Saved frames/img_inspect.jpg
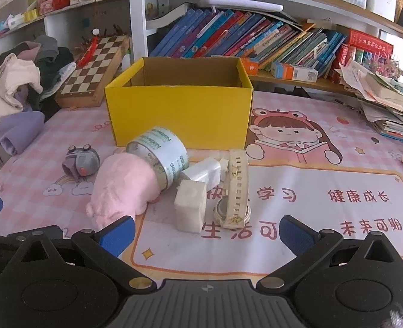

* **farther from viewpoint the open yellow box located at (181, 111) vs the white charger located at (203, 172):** the open yellow box
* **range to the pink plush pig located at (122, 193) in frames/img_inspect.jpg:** 23.3 cm
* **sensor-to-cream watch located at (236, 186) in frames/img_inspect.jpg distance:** 22.6 cm
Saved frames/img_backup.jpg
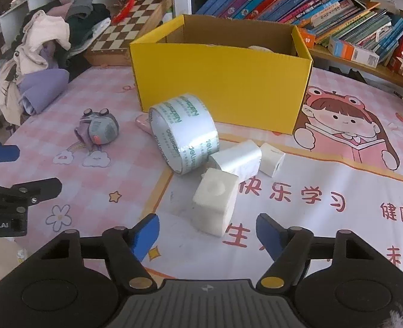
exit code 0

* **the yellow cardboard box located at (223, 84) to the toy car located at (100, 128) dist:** 17.1 cm
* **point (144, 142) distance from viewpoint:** 30.1 cm
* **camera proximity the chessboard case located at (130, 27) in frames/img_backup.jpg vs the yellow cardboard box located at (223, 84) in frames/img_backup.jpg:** the yellow cardboard box
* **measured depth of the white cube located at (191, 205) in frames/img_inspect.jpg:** 23.6 cm
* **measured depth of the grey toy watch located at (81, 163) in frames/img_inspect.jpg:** 31.3 cm
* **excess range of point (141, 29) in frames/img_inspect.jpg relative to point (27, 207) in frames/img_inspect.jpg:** 26.1 cm
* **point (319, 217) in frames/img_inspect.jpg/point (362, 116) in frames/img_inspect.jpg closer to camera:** point (319, 217) in frames/img_inspect.jpg
